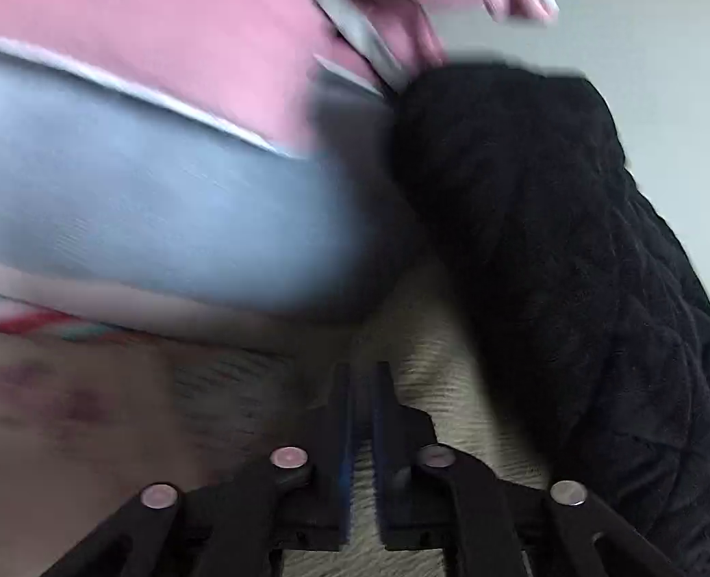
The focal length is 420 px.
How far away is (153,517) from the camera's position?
6.0 centimetres

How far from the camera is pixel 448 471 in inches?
2.92

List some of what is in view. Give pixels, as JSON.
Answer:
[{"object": "beige ribbed cloth", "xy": [442, 354]}, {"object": "black quilted garment", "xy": [600, 300]}]

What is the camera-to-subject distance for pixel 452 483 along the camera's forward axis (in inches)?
2.79

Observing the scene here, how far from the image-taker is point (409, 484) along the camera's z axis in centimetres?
7.7

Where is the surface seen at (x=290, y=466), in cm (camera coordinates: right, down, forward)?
(-1.2, 3.4, 7.5)

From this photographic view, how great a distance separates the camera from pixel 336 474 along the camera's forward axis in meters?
0.076

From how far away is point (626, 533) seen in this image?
0.171 feet

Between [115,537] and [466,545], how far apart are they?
0.190 ft

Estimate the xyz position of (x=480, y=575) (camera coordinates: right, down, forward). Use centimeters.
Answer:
(1.8, 4.2, 4.9)

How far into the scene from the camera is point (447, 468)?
0.075 meters

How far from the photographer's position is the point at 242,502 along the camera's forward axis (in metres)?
0.066
